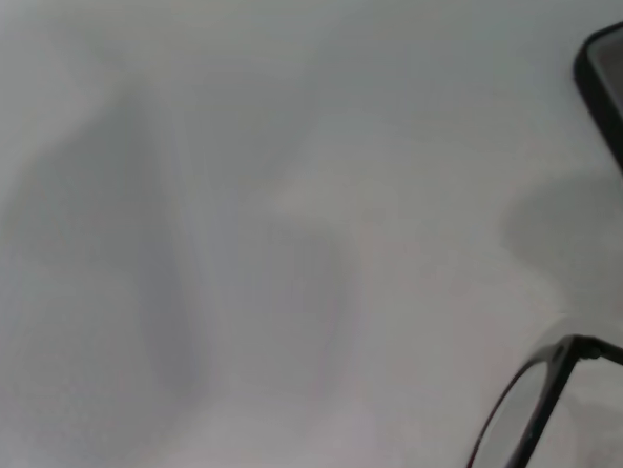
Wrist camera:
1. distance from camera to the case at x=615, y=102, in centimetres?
22.5 centimetres
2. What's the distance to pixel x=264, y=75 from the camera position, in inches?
9.8 inches
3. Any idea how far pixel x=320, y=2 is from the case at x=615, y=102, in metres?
0.115 metres
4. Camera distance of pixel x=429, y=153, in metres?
0.236 metres
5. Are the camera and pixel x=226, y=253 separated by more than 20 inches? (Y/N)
N
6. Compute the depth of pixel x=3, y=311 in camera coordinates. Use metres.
0.237 metres
